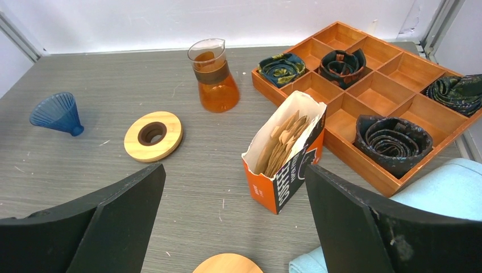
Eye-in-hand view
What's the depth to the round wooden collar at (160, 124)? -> approx. 0.506m
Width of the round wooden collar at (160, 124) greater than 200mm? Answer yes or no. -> no
